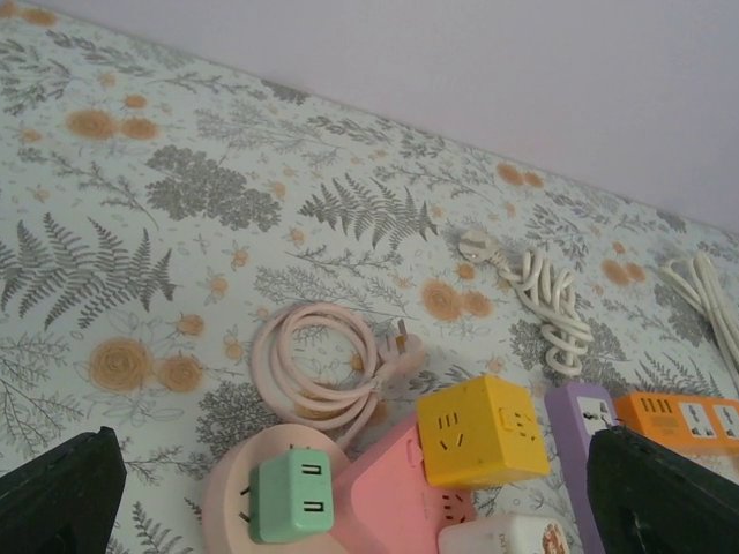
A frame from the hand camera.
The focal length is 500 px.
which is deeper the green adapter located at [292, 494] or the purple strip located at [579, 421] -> The purple strip.
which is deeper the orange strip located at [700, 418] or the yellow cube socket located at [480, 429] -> The orange strip.
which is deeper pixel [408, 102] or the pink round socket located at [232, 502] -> Pixel [408, 102].
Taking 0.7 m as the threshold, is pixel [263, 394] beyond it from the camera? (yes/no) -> No.
